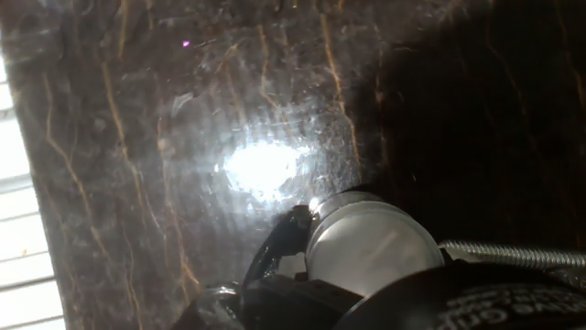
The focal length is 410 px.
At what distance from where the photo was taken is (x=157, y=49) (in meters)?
0.273

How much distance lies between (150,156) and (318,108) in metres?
0.115

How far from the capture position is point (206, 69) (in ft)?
0.894

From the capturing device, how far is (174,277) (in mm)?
279

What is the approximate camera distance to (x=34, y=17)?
0.902 feet

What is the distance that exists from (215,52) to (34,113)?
5.04 inches

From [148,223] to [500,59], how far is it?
253 mm

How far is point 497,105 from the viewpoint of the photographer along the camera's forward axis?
26.8 cm

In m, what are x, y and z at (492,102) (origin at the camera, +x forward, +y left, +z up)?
(0.268, -0.124, 0.042)

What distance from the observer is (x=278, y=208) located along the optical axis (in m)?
0.275

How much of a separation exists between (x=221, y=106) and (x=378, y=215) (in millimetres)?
131

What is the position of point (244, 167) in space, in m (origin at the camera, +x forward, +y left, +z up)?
(0.274, 0.036, 0.000)

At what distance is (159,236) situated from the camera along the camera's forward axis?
0.278 metres

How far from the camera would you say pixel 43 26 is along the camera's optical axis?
275mm

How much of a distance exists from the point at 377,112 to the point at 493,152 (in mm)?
79

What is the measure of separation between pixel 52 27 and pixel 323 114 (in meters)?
0.188

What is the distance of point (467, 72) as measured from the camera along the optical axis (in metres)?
0.268

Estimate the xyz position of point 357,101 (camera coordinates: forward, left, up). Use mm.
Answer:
(270, -38, 43)
